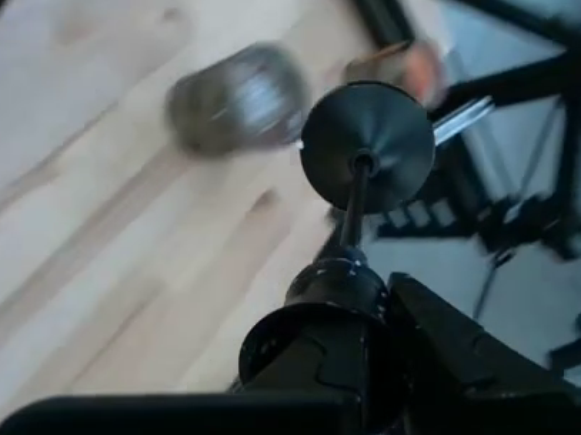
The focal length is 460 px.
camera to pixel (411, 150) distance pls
Roughly 6.3 inches from the viewpoint.
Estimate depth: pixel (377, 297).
Estimated at 3.7 inches.
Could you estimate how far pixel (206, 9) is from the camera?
Pixel (206, 9) sits about 16.1 inches away.
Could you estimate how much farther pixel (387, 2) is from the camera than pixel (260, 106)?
About 8.8 inches further away.
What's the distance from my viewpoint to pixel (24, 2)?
Close to 12.4 inches.
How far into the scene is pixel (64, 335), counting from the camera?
It's about 12.8 inches away.
